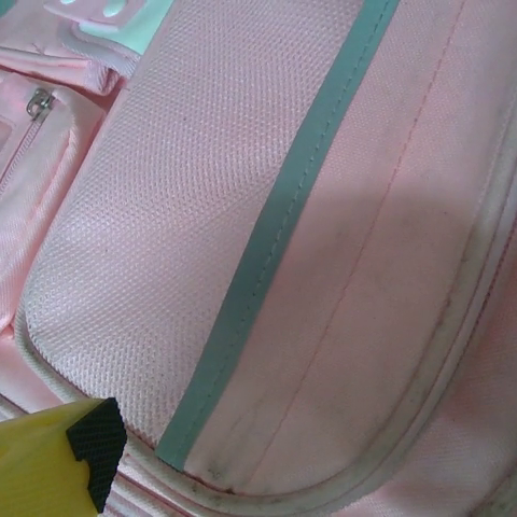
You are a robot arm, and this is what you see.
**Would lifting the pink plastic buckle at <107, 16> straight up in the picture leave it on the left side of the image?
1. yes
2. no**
1

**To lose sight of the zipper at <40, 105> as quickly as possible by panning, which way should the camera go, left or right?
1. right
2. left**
1

